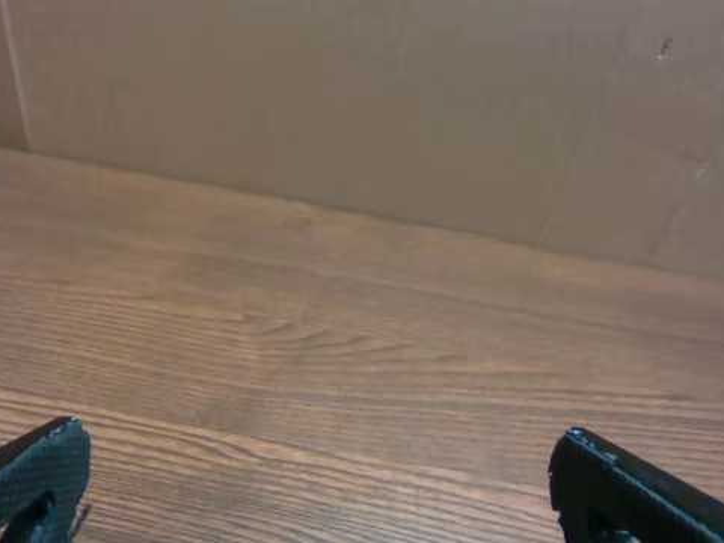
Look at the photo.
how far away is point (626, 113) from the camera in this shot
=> The image puts point (626, 113) at a depth of 558 mm.
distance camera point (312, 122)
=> Point (312, 122) appears at a camera distance of 577 mm.
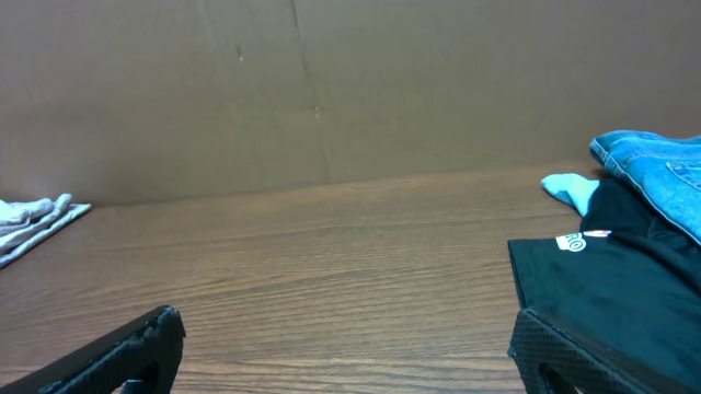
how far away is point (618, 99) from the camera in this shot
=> The image puts point (618, 99) at a depth of 537 mm.
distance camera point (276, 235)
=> Point (276, 235) appears at a camera distance of 510 mm.
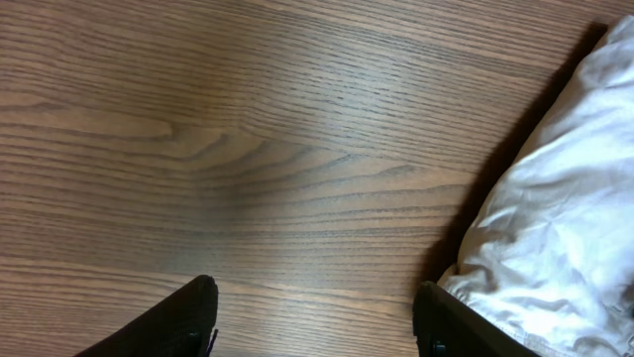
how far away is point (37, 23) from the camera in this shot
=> The image puts point (37, 23) at a depth of 210 mm.
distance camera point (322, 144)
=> Point (322, 144) appears at a camera distance of 248 mm.
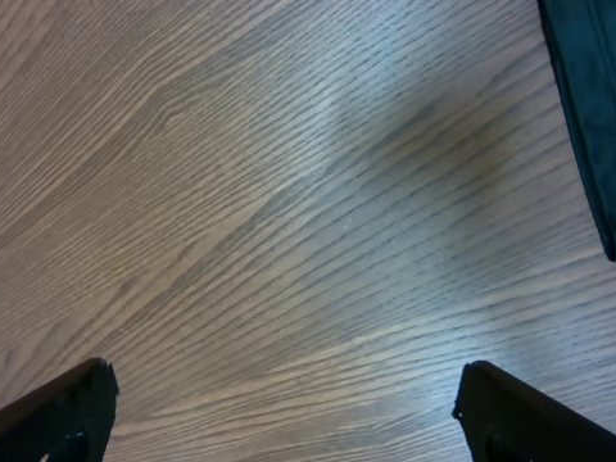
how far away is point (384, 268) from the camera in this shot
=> The image puts point (384, 268) at a depth of 283 mm.
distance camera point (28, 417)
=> Point (28, 417) appears at a camera distance of 63 mm.
